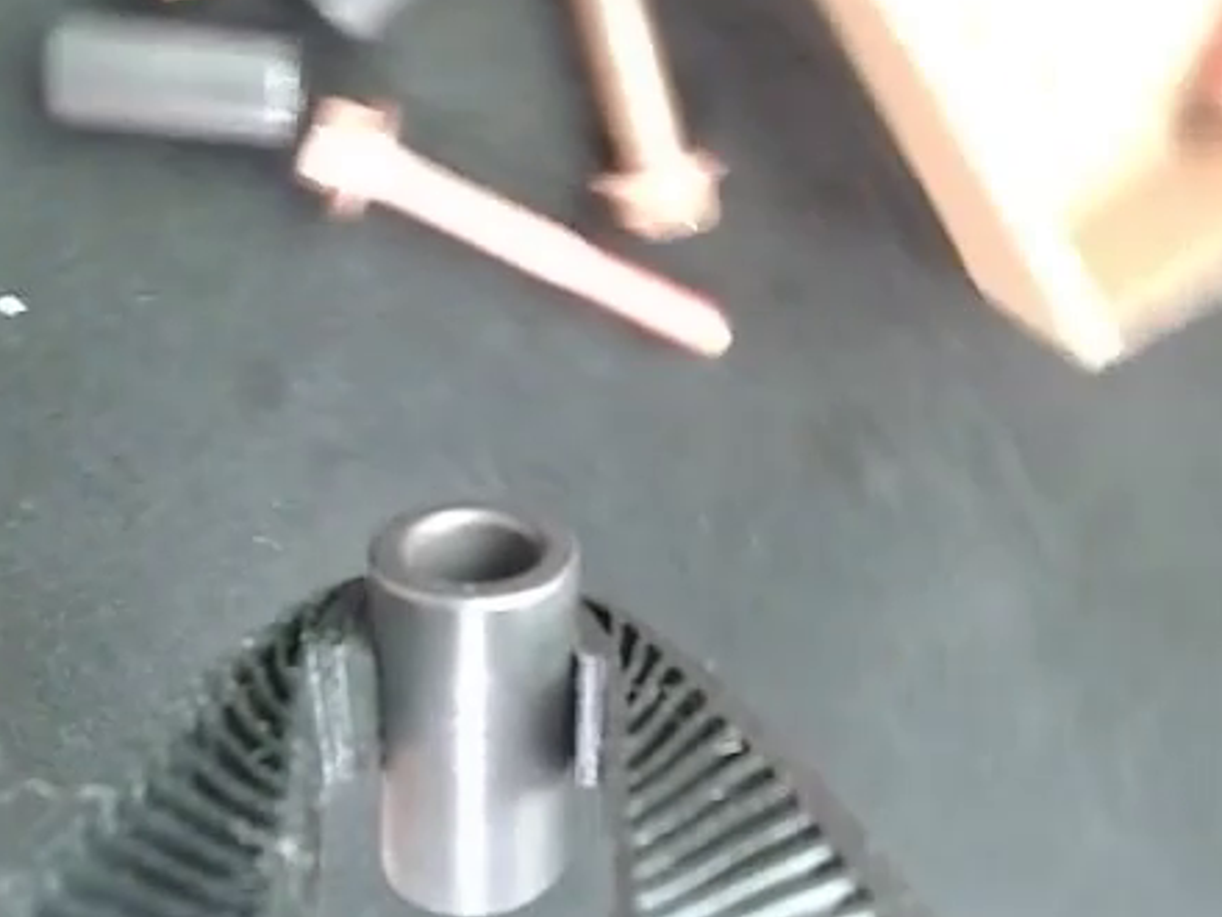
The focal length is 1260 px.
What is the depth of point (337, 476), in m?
0.235
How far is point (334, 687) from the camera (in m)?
0.115
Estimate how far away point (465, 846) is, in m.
0.121
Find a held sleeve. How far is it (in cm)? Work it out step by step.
Location: (470, 737)
Opposite edges: (473, 504), (497, 912)
Apparent span = √((497 − 473)² + (912 − 504)²) = 409 px
Physical span ≈ 4.0 cm
Distance from the camera = focal length × physical span ÷ apparent span = 1260 × 4.0 ÷ 409 = 12.3 cm
